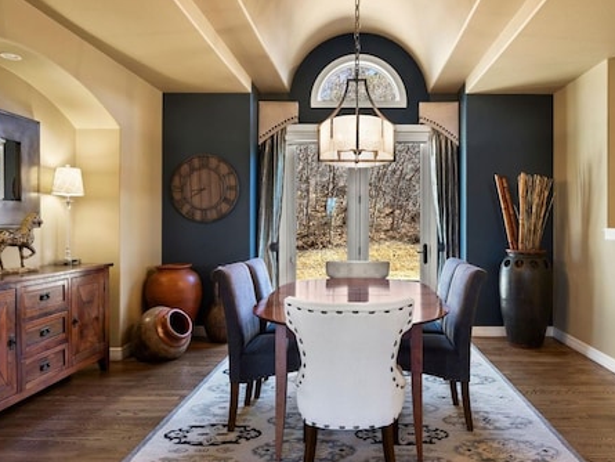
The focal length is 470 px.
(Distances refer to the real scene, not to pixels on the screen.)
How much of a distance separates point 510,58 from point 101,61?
3.46m

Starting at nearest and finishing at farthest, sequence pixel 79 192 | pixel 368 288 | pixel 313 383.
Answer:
pixel 313 383 → pixel 368 288 → pixel 79 192

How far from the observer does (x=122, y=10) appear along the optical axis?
3233 millimetres

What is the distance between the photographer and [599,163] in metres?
3.93

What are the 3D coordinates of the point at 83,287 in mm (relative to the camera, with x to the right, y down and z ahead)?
(-1700, 428, 3815)

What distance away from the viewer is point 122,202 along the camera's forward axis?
447 cm

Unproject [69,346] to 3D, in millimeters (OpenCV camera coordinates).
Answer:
(-1709, 838, 3629)

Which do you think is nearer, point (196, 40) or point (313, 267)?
point (196, 40)

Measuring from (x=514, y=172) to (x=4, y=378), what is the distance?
4.75 m

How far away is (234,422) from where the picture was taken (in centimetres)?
284

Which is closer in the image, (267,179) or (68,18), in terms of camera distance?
(68,18)

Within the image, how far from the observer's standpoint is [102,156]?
4434mm

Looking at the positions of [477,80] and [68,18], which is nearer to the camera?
[68,18]

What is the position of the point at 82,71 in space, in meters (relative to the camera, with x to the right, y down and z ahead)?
(-1.72, -1.24, 3.82)

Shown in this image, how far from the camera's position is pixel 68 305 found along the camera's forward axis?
3626 millimetres

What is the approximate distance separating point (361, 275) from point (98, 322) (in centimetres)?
217

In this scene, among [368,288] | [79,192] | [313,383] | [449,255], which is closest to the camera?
[313,383]

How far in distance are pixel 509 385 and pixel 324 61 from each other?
13.4 feet

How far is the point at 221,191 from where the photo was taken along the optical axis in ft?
17.2

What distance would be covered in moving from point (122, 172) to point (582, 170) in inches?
170

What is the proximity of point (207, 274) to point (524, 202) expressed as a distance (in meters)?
3.42

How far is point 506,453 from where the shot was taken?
2.39 meters

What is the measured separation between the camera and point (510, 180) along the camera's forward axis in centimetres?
494
